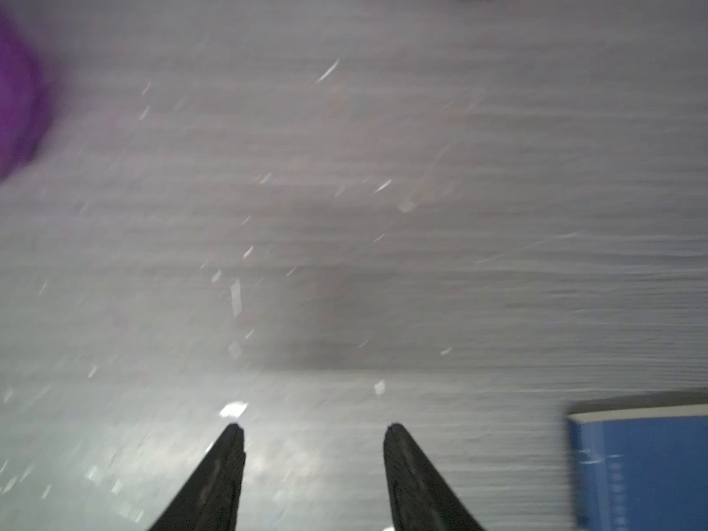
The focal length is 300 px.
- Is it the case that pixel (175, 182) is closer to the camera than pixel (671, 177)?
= yep
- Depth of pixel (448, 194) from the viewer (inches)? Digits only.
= 7.3
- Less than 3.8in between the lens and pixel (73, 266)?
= nope
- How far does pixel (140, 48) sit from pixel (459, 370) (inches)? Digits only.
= 10.1
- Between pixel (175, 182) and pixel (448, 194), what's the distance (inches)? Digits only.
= 6.3
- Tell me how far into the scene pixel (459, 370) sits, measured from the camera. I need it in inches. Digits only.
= 7.0
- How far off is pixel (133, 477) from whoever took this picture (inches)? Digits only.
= 5.7
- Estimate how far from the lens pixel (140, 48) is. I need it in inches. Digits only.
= 6.4
